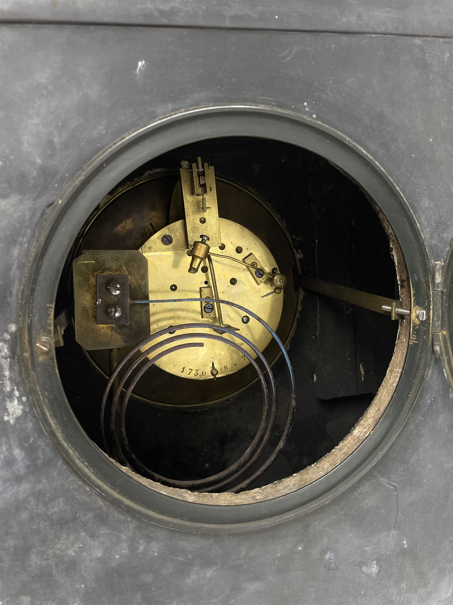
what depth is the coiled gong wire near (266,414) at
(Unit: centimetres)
Around 26.9 cm.
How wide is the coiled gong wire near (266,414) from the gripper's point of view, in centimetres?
Around 8.2 cm.
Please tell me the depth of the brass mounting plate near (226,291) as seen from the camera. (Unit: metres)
Around 0.304 m.
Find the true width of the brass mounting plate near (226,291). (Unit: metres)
Around 0.078 m.
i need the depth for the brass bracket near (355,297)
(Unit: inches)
Around 10.6 in.
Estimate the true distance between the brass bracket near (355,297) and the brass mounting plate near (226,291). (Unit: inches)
Around 2.5 in.
